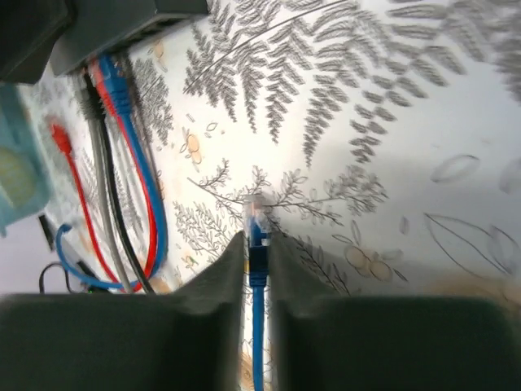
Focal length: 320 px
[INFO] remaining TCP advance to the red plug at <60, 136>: 18.6 cm
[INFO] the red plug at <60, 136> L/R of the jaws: left
